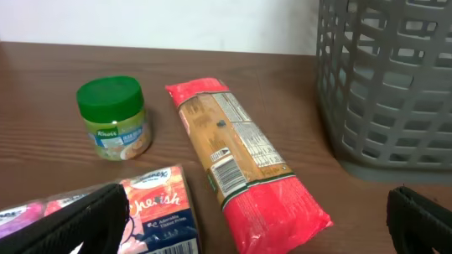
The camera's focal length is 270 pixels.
the container @ 109,95-the red pasta packet @ 275,215 closer to camera: the red pasta packet
the long multicoloured tissue pack @ 161,228 distance from the red pasta packet @ 275,215: 0.096 m
the container @ 109,95 length estimate: 0.099 m
the long multicoloured tissue pack @ 161,228 depth from viewpoint: 0.202 m
